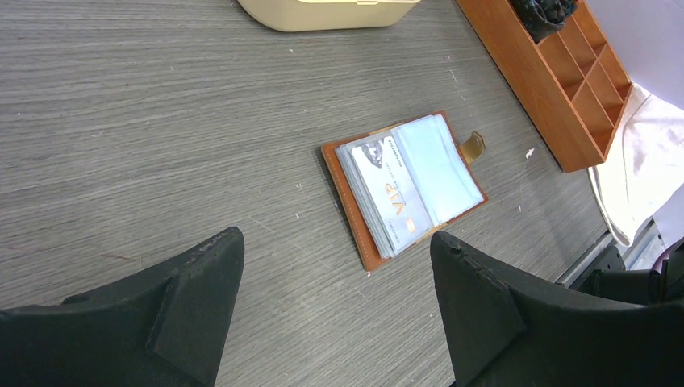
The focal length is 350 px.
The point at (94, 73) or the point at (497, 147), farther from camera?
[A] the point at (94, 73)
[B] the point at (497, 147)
B
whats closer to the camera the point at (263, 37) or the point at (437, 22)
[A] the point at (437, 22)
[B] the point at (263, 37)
B
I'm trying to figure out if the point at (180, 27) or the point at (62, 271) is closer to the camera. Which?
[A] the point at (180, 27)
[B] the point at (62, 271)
B
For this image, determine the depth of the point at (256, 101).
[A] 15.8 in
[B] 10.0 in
B
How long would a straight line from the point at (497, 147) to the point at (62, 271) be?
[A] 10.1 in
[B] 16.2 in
B
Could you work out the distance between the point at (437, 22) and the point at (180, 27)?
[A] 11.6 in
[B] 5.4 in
A
